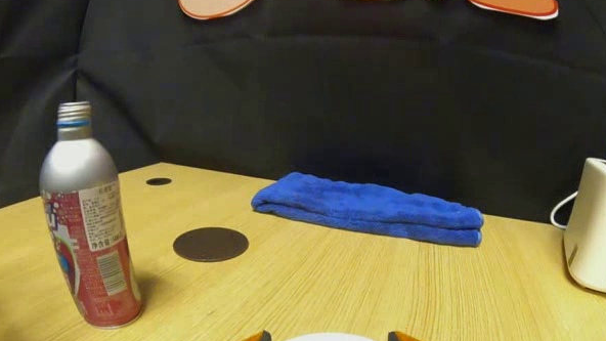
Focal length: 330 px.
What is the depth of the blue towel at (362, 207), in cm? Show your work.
True span ≈ 37.8 cm
Opposite edges: (258, 191), (482, 226)
Apparent span = sqrt((482 - 258)^2 + (226 - 191)^2) = 227 px
Depth = focal length * true span / apparent span = 330 * 37.8 / 227 = 55.0 cm
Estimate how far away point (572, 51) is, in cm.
37.1
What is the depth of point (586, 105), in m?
0.402
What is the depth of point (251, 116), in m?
0.685
